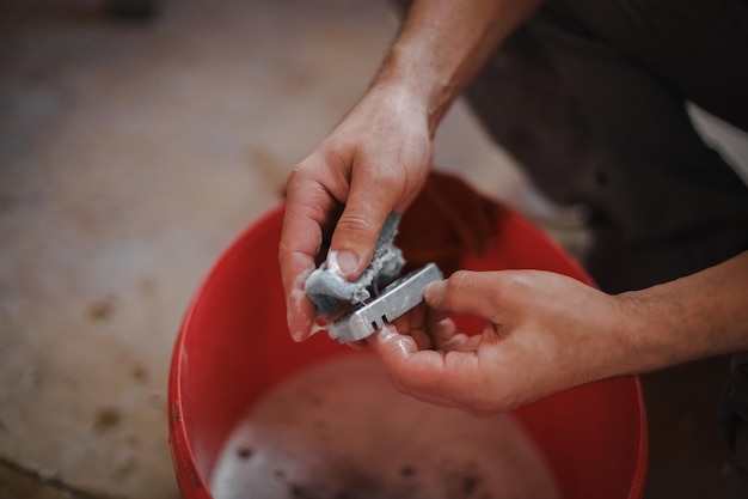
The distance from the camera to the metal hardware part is 604 mm.
